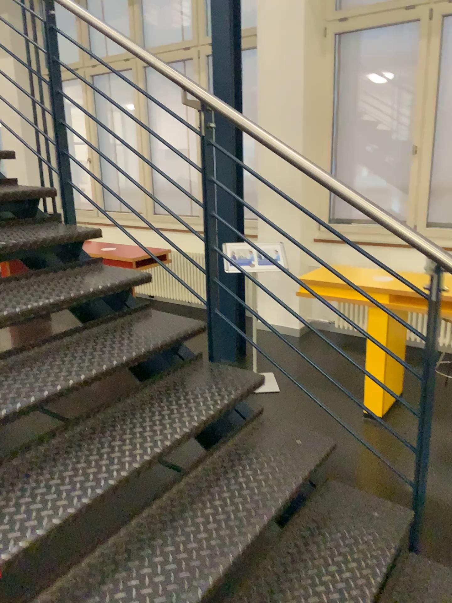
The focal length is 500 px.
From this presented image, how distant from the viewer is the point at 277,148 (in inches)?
60.2

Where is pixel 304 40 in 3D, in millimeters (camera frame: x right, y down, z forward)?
(692, -2239, 4395)

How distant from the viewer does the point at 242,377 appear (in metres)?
2.03

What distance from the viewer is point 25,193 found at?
241cm

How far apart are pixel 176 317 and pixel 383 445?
155 cm

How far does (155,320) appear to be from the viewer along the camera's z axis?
6.71ft

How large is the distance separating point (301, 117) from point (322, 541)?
385 centimetres

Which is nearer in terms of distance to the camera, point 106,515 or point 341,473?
point 106,515

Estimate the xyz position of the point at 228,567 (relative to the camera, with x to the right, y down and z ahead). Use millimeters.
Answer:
(9, 741, 1358)

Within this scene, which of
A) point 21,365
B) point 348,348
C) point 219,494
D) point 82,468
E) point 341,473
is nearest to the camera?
point 82,468

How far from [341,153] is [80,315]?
11.2ft

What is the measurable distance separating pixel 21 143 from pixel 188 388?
160 cm

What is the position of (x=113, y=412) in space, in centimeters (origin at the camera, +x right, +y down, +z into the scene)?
(-37, 39, 166)

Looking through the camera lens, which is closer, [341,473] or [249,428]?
[249,428]

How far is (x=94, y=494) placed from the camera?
1.28m

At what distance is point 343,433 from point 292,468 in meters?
1.42

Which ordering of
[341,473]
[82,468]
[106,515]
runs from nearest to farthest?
[82,468] < [106,515] < [341,473]

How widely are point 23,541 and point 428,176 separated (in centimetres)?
403

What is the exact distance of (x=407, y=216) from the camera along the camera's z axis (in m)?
4.32

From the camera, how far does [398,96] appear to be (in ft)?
14.0

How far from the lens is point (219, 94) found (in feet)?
12.1

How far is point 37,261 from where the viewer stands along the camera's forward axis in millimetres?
2248

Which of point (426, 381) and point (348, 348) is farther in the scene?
point (348, 348)
